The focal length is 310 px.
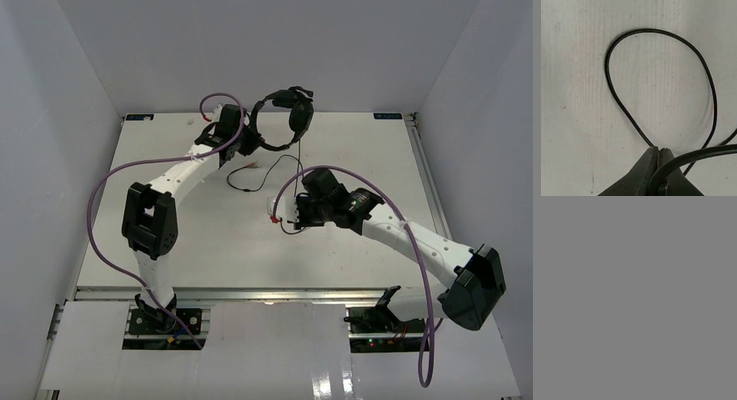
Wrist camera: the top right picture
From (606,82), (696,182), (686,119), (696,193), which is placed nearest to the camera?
(696,193)

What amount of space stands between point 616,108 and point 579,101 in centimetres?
3.3

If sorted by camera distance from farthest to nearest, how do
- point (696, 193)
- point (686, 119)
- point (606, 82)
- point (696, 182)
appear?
point (696, 182), point (686, 119), point (606, 82), point (696, 193)

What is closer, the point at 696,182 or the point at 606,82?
the point at 606,82

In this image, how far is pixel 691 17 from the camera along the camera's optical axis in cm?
28.9

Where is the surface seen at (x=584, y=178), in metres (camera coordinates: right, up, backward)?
(-0.051, -0.077, -0.296)

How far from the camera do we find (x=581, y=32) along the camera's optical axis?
26.2cm

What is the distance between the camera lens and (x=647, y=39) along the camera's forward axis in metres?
0.281

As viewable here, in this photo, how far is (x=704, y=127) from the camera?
326 mm

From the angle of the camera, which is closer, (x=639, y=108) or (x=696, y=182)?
(x=639, y=108)

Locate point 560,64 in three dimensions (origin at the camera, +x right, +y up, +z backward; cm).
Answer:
(-6.3, 2.7, -26.2)

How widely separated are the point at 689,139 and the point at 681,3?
135mm

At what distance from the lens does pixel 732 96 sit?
1.074ft

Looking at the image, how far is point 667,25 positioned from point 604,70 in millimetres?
70

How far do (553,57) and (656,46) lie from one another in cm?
8.9

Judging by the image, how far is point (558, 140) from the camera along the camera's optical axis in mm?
279

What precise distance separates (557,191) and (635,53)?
14.6cm

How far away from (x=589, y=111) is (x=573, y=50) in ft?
0.179

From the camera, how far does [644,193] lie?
89 millimetres

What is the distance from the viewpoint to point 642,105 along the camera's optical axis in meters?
0.296

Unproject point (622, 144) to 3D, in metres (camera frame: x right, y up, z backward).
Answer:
(-0.016, -0.045, -0.300)

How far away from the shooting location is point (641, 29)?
0.276 m
